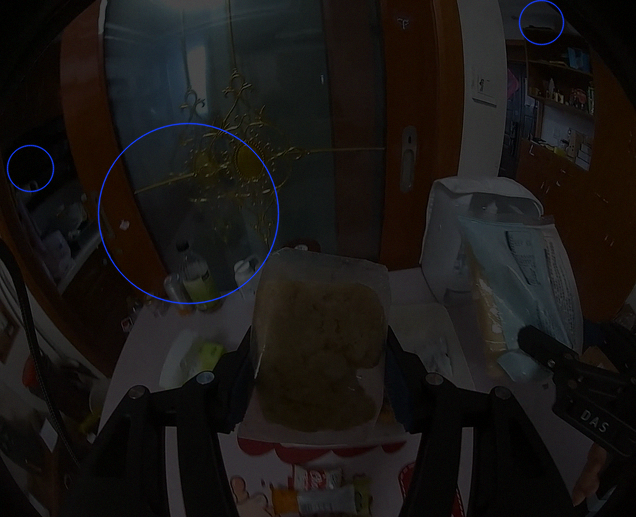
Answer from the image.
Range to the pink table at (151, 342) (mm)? About 508 mm
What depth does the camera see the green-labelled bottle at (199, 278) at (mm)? About 514 mm
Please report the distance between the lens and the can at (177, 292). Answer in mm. About 529 mm
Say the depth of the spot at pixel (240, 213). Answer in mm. About 551 mm
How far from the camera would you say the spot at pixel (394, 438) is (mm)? About 323 mm
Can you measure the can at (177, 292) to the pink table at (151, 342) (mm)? About 158 mm
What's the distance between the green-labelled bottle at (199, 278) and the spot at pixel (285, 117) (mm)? About 397 mm
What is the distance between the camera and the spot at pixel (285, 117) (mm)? About 422 mm
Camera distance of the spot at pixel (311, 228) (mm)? About 607 mm
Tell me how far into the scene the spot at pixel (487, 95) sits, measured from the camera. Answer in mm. About 356 mm
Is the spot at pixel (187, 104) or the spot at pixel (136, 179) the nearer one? The spot at pixel (187, 104)
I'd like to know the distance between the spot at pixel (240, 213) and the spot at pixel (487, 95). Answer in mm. About 677 mm
